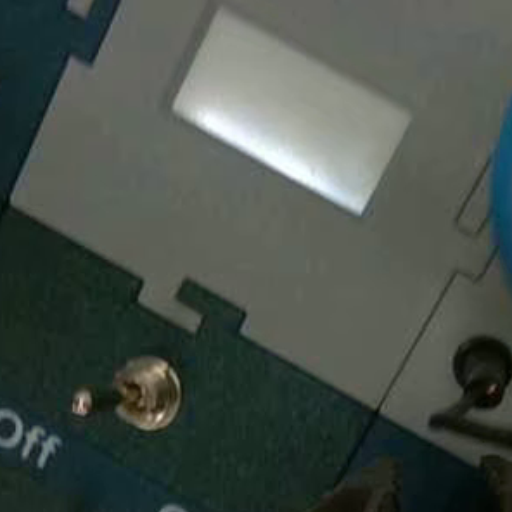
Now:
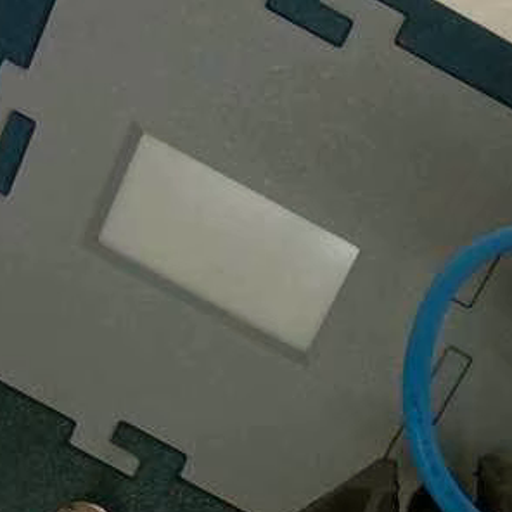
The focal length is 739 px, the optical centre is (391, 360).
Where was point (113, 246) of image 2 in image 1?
[185, 113]
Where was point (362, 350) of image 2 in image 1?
[413, 209]
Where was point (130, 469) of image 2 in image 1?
[192, 326]
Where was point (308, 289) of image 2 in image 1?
[365, 152]
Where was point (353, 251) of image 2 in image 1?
[408, 115]
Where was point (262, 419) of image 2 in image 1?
[318, 276]
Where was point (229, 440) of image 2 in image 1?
[286, 297]
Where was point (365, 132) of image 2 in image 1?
[422, 4]
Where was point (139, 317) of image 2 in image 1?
[208, 179]
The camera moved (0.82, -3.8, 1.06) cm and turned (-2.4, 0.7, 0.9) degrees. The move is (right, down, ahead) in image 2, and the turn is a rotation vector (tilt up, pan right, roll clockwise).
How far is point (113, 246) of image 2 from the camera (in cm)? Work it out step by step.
In image 1: (185, 113)
Lens distortion: small
Corrected for the turn = (185, 113) rotated by (2.4, -0.7, -0.9) degrees = (168, 81)
Parallax in y = 81 - 246 = -165 px
Pixels from centre = 81 - 360 = -279 px
Depth = (focal length * move down - pixels from centre * move ahead) / parallax = (739 * (-3.8) - (-279) * 1.06) / (-165) = (-2808.2 - (-295.74)) / (-165) = -2512.46 / (-165) = 15.2 cm
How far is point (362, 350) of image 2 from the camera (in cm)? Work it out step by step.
In image 1: (413, 209)
Lens distortion: small
Corrected for the turn = (413, 209) rotated by (2.4, -0.7, -0.9) degrees = (401, 176)
Parallax in y = 176 - 350 = -174 px
Pixels from centre = 176 - 360 = -184 px
Depth = (focal length * move down - pixels from centre * move ahead) / parallax = (739 * (-3.8) - (-184) * 1.06) / (-174) = (-2808.2 - (-195.04)) / (-174) = -2613.16 / (-174) = 15.0 cm
